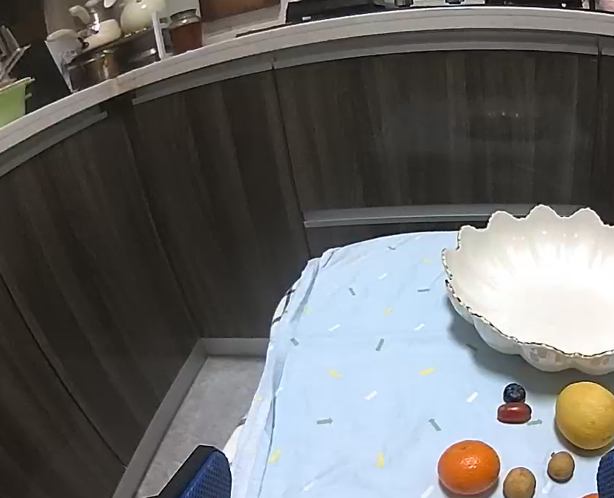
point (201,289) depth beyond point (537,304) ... 26.6 inches.
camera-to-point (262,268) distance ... 41.7 inches.
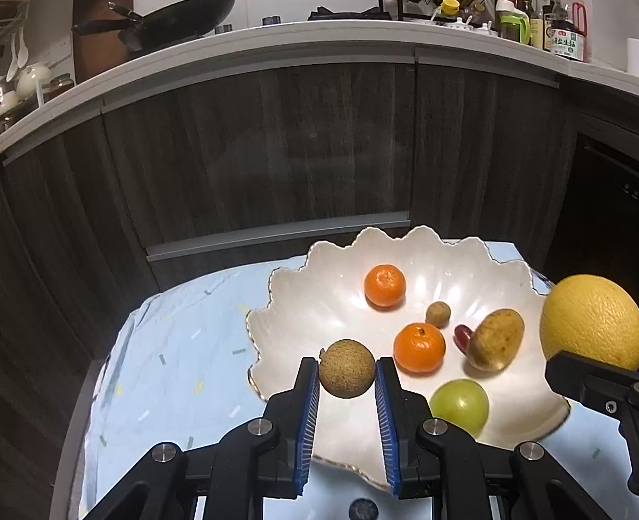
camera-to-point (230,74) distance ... 18.5 inches.
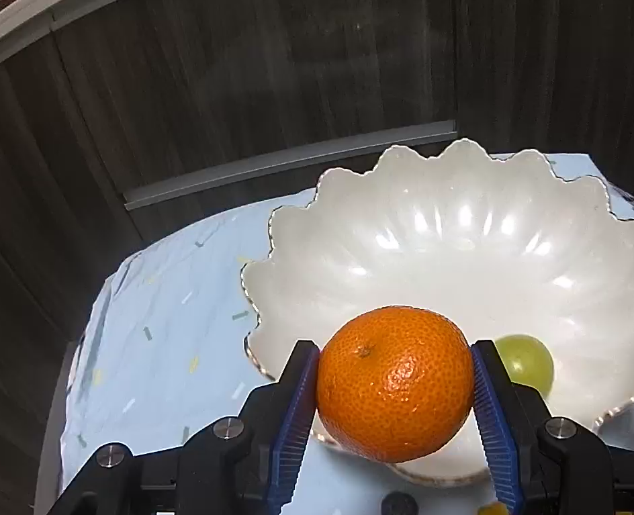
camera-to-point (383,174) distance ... 13.8 inches.
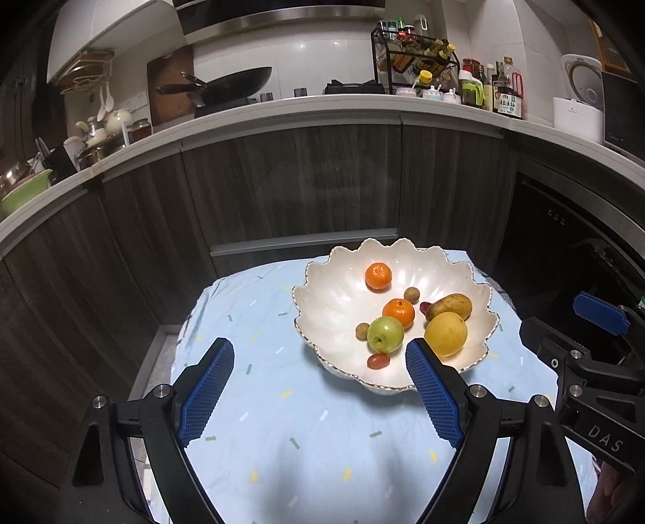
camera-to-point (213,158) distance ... 22.0 inches.
